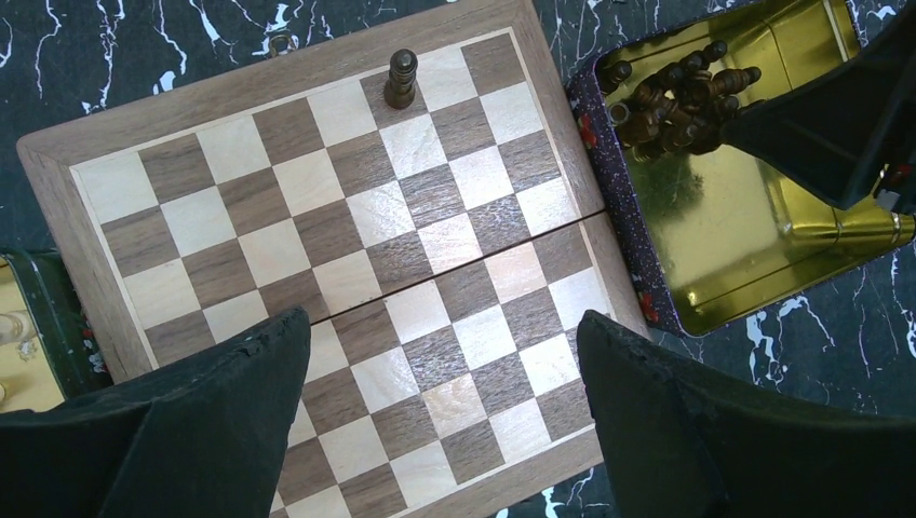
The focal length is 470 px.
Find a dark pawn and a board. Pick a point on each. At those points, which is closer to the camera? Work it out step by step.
Dark pawn: pixel (402, 72), depth ≈ 21.9 cm
Board: pixel (246, 200), depth ≈ 25.1 cm
Compare the depths: 21.9 < 25.1
Answer: dark pawn
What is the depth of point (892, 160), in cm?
20.1
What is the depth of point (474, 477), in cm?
27.1
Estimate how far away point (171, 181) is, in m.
0.245
